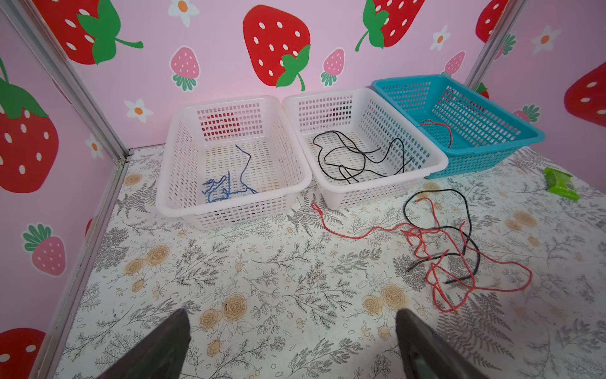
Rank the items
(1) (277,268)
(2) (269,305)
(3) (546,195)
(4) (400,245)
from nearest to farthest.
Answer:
(2) (269,305) → (1) (277,268) → (4) (400,245) → (3) (546,195)

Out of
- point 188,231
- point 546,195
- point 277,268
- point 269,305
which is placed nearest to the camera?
point 269,305

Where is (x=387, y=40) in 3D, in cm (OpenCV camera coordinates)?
(26.0, -41.3, 60.2)

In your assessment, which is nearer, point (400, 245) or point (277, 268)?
point (277, 268)

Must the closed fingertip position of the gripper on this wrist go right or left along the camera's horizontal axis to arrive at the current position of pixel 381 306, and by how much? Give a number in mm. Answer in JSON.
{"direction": "right", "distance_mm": 137}

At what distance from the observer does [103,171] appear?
548mm

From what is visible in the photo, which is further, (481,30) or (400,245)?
(481,30)

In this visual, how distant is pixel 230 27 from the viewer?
0.477 metres

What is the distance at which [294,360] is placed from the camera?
29.7 centimetres

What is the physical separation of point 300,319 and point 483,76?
934 millimetres

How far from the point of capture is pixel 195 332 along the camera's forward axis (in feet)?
1.053

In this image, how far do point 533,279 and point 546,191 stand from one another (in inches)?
9.93

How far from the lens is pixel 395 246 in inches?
15.95

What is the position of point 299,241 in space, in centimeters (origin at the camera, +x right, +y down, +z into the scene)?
(0.7, 8.3, 41.4)

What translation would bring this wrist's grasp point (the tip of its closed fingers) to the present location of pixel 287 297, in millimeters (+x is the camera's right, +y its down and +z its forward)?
(-14, 105, 255)

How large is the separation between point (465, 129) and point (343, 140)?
0.351 meters

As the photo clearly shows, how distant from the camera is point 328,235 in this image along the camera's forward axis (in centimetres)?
42.2

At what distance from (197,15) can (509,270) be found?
75.8 cm

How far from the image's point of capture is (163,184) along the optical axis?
0.370 meters

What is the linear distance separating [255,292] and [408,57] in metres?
0.756

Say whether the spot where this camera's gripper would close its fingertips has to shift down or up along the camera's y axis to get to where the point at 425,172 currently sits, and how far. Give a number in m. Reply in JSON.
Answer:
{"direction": "up", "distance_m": 0.090}

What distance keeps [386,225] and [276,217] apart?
22.9 centimetres

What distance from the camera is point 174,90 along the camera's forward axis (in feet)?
1.719

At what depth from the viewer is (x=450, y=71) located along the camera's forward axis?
742 millimetres

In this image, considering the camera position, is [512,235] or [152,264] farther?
[512,235]

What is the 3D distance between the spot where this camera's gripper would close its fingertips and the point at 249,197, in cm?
26.5

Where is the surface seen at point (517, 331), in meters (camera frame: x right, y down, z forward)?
(0.331, 0.188, 0.316)
